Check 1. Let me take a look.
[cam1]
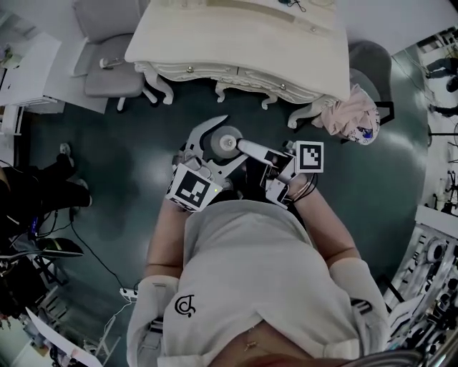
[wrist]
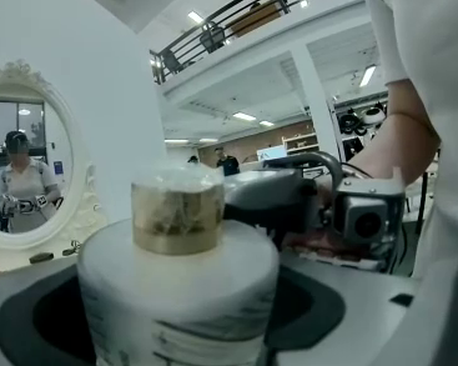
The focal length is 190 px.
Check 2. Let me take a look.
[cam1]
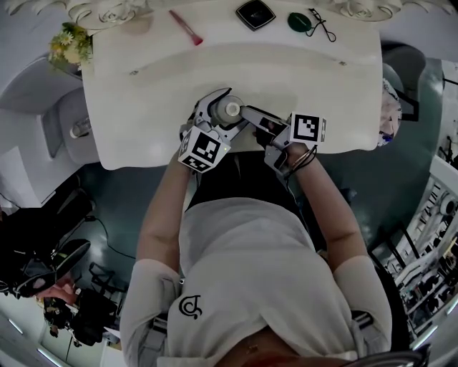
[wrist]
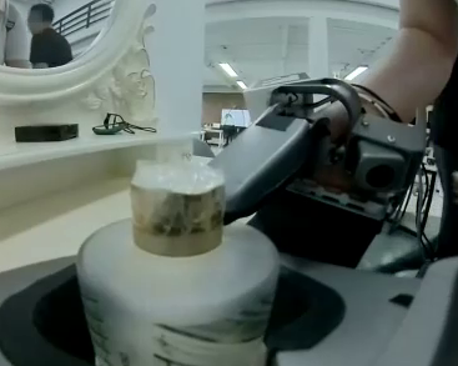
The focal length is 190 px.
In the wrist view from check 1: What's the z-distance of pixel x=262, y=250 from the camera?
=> 89 millimetres
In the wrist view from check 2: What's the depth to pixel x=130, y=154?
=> 315 millimetres
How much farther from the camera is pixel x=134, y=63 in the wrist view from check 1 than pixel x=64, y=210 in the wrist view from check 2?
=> 743 millimetres
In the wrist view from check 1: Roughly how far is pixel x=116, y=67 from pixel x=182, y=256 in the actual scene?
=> 1141 millimetres
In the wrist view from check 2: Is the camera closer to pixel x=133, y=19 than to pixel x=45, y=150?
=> no
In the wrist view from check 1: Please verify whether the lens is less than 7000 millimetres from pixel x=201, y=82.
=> yes
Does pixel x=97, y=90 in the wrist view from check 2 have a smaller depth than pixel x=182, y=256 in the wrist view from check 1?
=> no
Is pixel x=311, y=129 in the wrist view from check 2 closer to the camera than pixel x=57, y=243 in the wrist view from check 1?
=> yes
